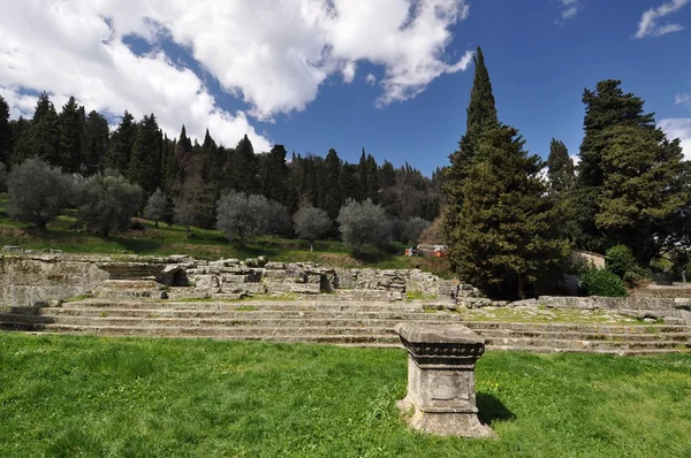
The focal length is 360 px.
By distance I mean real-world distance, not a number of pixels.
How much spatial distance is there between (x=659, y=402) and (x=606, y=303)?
1138 cm

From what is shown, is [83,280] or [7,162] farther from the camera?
[7,162]

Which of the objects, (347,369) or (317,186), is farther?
(317,186)

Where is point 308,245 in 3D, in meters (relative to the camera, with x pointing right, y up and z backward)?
(-4.54, -2.03, -43.34)

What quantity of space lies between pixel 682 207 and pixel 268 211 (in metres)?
35.7

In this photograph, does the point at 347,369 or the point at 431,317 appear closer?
the point at 347,369

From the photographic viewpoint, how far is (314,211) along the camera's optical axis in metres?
45.1

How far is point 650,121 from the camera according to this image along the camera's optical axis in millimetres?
23688

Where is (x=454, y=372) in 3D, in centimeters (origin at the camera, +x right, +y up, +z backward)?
(124, -164, -408)

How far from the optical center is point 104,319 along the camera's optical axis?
984cm

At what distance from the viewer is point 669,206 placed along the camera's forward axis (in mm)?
19828

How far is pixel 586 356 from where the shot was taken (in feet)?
27.1

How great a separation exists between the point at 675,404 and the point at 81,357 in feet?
30.0

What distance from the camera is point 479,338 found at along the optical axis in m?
4.11

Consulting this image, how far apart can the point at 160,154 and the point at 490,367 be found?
5642cm

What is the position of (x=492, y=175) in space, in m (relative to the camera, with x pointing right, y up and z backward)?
(8.06, 2.94, -19.59)

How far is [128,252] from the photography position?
28.2m

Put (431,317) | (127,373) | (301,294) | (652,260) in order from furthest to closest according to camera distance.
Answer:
(652,260) → (301,294) → (431,317) → (127,373)

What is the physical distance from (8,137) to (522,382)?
6329 centimetres

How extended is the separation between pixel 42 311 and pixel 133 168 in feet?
133

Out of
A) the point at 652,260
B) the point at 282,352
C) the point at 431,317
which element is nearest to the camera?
the point at 282,352

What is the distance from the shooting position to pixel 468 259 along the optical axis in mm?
19688

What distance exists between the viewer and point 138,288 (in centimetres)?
1252
